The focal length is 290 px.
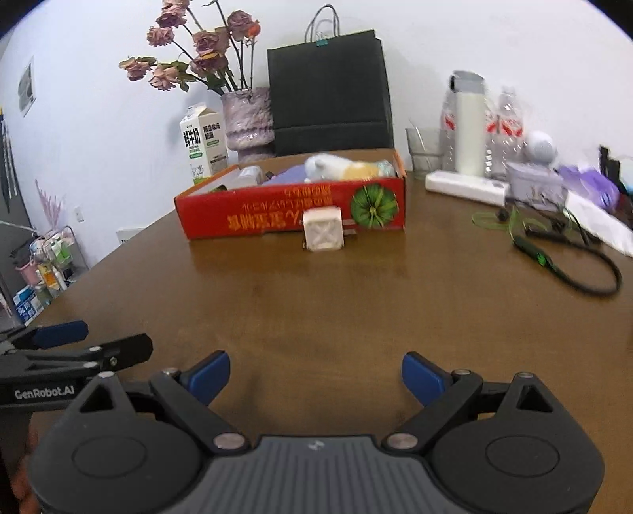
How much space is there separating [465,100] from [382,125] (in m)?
0.175

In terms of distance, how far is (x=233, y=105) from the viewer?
0.561m

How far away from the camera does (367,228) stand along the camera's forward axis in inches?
14.49

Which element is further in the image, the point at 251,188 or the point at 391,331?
the point at 251,188

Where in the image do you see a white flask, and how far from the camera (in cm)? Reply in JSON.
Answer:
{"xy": [470, 127], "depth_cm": 42.6}

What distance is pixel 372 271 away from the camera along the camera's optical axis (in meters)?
0.290

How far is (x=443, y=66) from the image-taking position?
476mm

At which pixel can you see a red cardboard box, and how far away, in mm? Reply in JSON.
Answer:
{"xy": [277, 214], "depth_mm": 374}

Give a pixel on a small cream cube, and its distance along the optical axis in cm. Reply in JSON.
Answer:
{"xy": [323, 231], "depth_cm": 32.7}

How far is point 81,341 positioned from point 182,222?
235 mm

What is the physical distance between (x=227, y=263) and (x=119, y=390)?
0.942ft

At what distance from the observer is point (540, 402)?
0.211ft

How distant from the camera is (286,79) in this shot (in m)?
0.518

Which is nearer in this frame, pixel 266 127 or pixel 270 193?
pixel 270 193

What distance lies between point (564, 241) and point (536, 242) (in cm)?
5.0

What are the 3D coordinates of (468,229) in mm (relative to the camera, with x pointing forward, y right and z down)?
(347, 197, -73)

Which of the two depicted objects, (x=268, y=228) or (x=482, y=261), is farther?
(x=268, y=228)

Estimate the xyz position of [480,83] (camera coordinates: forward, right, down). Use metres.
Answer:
(0.375, 0.291, -0.361)

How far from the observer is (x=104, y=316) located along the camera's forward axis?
28.4cm

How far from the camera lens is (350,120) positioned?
0.527 meters
